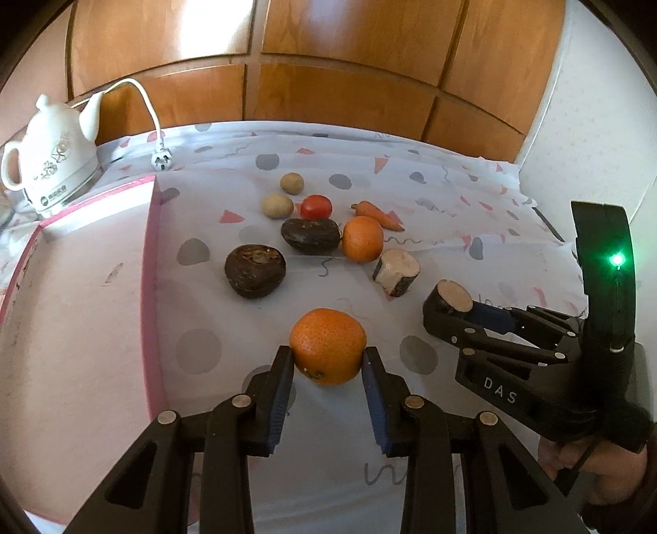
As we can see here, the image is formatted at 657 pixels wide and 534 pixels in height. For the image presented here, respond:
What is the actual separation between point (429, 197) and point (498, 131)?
44.6cm

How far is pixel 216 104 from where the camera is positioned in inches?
13.00

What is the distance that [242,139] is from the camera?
35.3 cm

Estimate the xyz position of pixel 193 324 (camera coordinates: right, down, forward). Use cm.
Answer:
(-8.7, 2.5, 14.8)

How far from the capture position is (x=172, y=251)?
182mm

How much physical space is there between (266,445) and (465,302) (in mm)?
171

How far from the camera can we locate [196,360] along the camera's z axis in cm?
13.3

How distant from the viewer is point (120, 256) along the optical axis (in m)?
0.168

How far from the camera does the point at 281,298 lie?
17.6 cm

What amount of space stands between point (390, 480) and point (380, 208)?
27.4 cm

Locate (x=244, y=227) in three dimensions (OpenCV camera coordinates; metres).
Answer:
(-0.075, -0.054, 0.220)

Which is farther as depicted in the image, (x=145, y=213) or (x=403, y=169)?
(x=403, y=169)

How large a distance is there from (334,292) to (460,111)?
0.564 m

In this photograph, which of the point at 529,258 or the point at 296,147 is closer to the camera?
the point at 529,258

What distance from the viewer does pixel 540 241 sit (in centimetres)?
32.7

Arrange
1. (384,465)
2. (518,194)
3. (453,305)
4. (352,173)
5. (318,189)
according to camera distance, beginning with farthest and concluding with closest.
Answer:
(518,194) > (352,173) > (318,189) > (453,305) > (384,465)

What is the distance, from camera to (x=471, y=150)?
510 mm

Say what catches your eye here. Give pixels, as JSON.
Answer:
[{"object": "pink tray", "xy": [73, 295]}]
